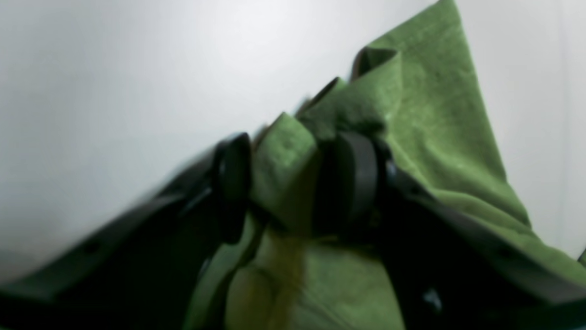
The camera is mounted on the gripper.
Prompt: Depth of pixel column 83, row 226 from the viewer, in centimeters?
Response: approx. 11 cm

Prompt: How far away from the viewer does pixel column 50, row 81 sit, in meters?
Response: approx. 0.10 m

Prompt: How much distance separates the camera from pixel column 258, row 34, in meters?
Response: approx. 0.12 m

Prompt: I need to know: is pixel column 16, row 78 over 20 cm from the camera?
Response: no

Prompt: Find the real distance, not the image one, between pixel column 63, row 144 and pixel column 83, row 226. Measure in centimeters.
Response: approx. 3 cm

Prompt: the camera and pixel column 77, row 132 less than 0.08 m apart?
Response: no

